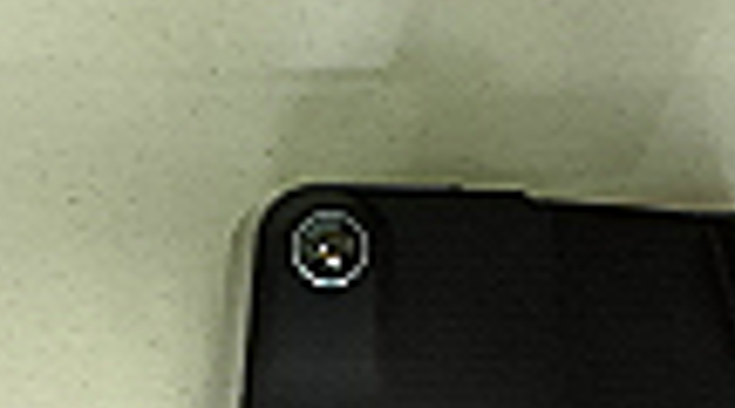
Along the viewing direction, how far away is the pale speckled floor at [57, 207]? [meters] 0.710
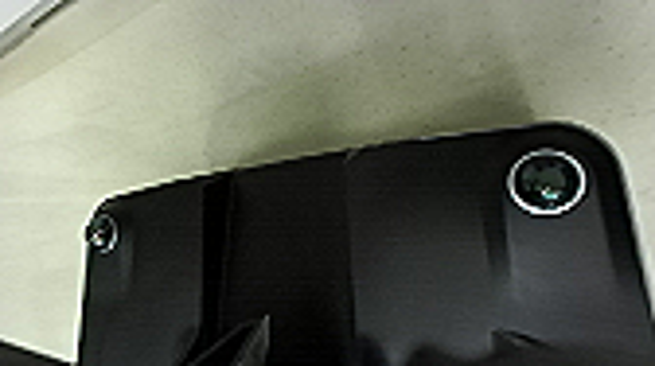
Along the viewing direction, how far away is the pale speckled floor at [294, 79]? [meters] 0.713
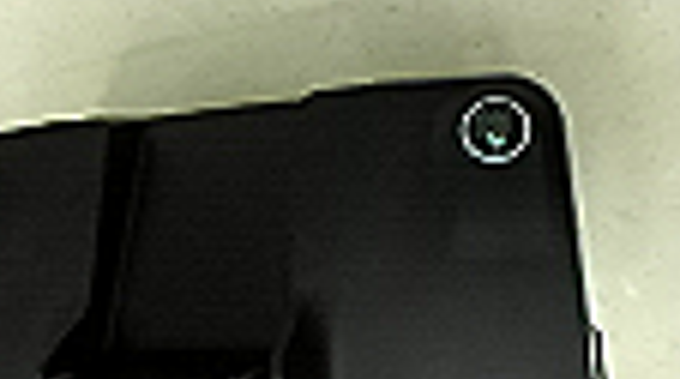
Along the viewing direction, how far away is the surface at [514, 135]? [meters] 0.418
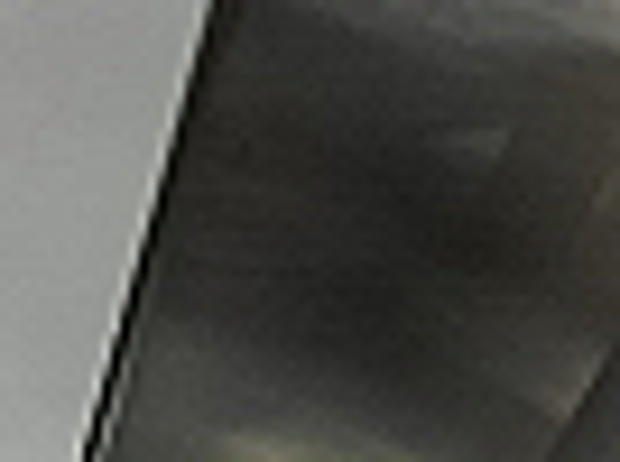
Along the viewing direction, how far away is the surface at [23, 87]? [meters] 0.105
